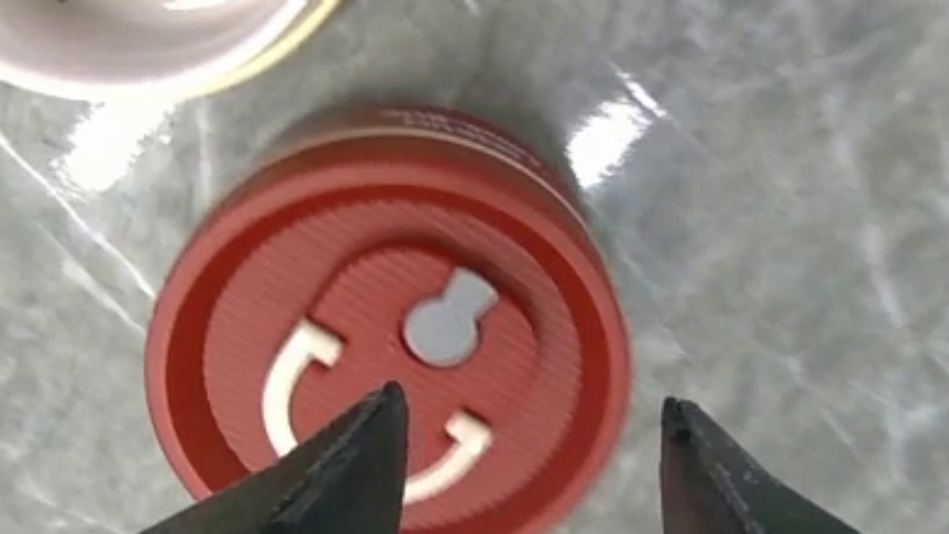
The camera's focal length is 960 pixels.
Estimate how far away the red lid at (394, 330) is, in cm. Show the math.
Real size ≈ 11.0 cm
Endpoints: (185, 246), (619, 422)
Size in pixels = √((619 - 185)² + (422 - 246)²) = 468 px
Depth = focal length · real size / size in pixels = 960 · 11.0 / 468 = 22.6 cm
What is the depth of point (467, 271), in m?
0.220
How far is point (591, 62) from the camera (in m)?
0.265
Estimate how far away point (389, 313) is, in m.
0.222
